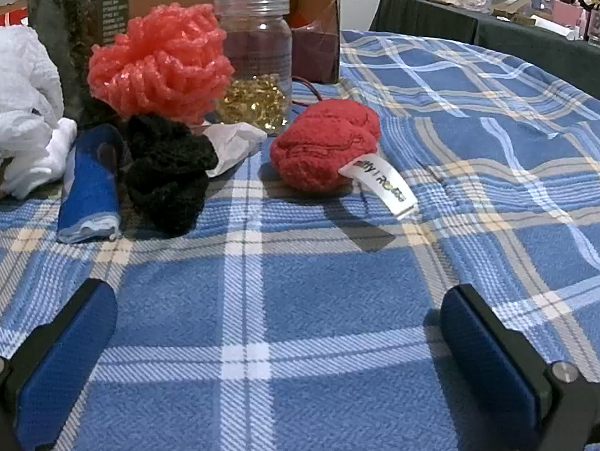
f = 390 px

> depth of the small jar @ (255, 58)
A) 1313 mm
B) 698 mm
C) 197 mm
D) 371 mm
C)
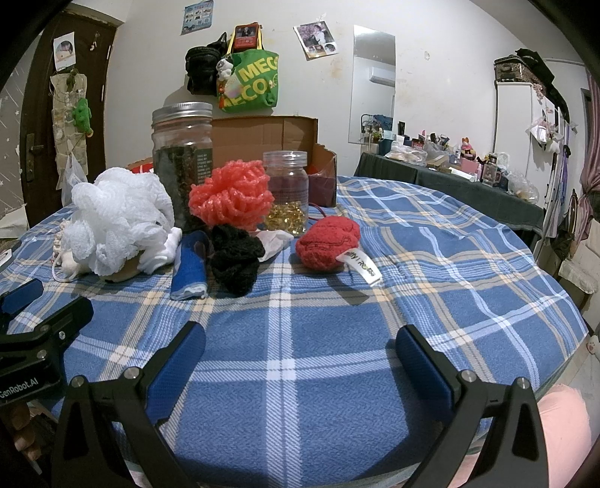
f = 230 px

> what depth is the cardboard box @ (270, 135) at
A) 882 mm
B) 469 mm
B)
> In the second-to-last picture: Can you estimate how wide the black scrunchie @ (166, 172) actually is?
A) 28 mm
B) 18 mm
A)
